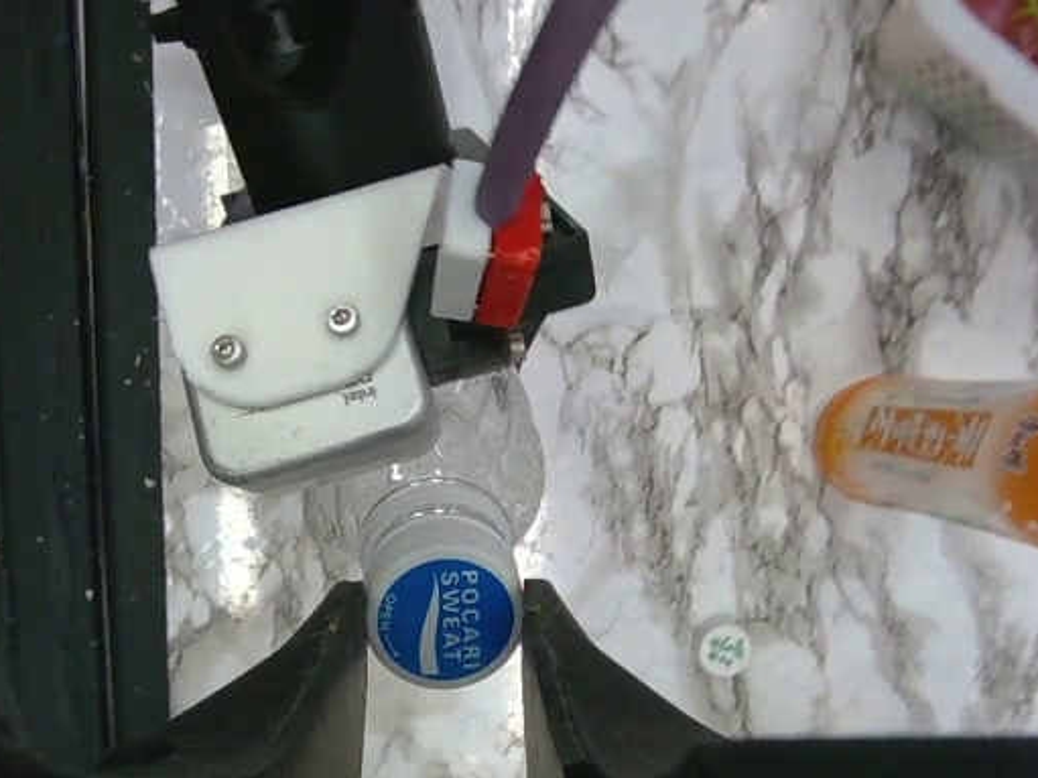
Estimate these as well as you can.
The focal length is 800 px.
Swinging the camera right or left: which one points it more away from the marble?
left

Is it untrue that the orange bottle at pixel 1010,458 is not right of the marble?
yes

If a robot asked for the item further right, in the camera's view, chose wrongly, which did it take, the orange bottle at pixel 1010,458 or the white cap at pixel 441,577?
the white cap

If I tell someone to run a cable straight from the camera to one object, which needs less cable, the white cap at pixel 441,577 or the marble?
the white cap

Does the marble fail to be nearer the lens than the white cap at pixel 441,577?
yes

